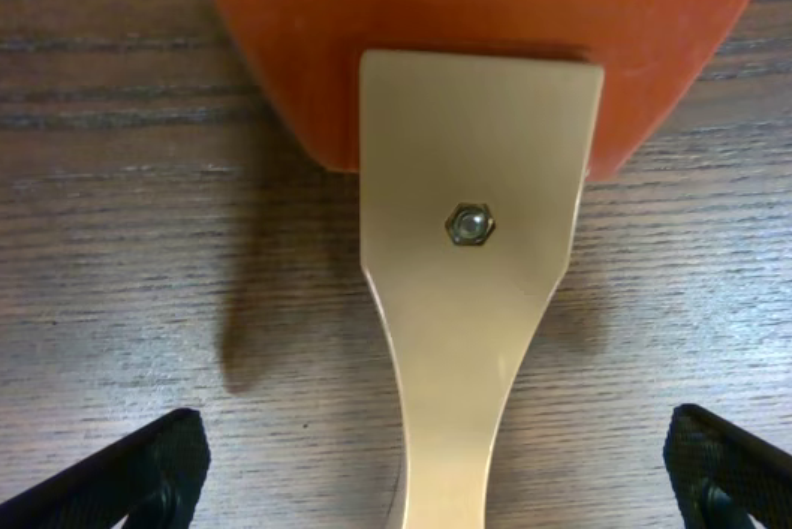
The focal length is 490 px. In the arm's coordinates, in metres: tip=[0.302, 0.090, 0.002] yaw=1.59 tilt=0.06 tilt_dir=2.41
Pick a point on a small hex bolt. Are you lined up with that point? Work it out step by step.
Small hex bolt: pixel (470, 224)
Going straight down, the gripper lands at: (435, 432)
Error right in the image ≈ 0.005 m
Error up in the image ≈ 0.045 m
Image right, in the arm's axes = (cos(yaw), sin(yaw)) = (cos(1.59), sin(1.59)) = (-0.019, 1.000)
Image up, in the arm's axes = (-sin(yaw), cos(yaw)) = (-1.000, -0.019)
Move = error right × image right + error up × image up = 0.005 × (-0.019, 1.000) + 0.045 × (-1.000, -0.019) = (-0.045, 0.004) m
Goal = tip + move = (0.302, 0.090) + (-0.045, 0.004) = (0.257, 0.094) m
Distance to move = √((-0.045)² + 0.004²) = 0.045 m
Lined up (within 0.02 m)? 0.045 ≥ 0.02, so no
